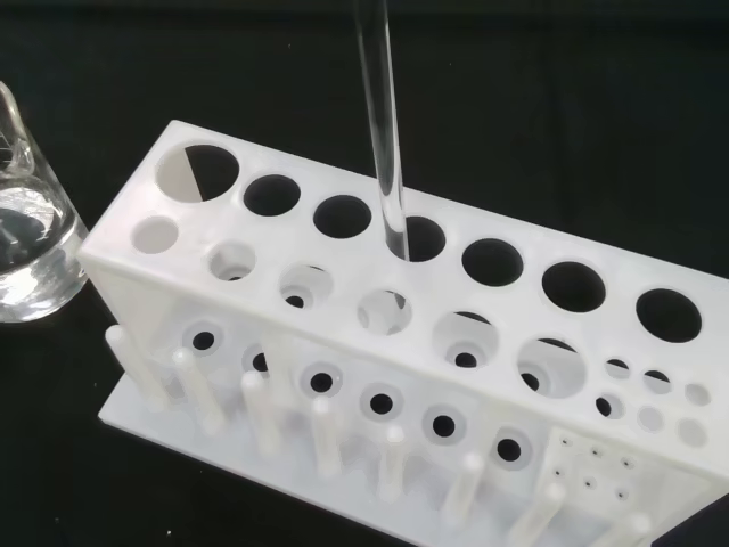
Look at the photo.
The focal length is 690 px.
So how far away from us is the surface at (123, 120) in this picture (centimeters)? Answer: 40.1 cm
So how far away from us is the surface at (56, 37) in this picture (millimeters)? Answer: 439 mm
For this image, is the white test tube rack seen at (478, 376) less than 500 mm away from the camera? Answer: yes
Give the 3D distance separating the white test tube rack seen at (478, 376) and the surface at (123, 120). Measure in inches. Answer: 11.0 in
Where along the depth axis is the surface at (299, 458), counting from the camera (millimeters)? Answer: 290 mm
